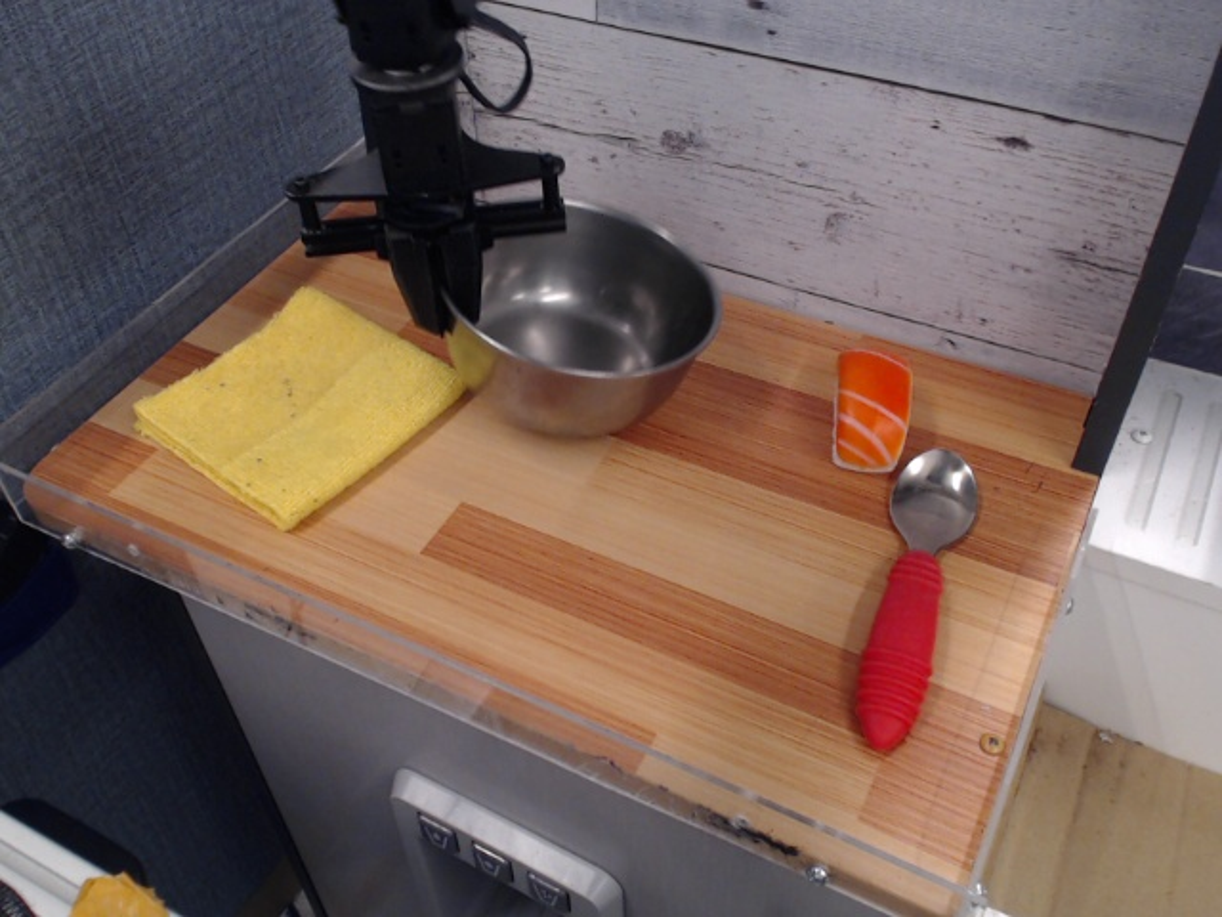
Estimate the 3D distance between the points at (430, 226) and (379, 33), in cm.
8.0
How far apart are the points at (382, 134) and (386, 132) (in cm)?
0.2
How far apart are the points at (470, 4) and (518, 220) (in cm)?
8.3
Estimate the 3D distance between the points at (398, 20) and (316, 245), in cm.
9.9
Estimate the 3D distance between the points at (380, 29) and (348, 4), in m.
0.012
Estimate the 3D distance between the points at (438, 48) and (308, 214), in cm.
8.6
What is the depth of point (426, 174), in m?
0.422
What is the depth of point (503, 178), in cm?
43.0
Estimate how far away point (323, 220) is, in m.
0.446
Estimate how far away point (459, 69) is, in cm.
39.7
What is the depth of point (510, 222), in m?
0.449
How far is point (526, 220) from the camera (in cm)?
44.9
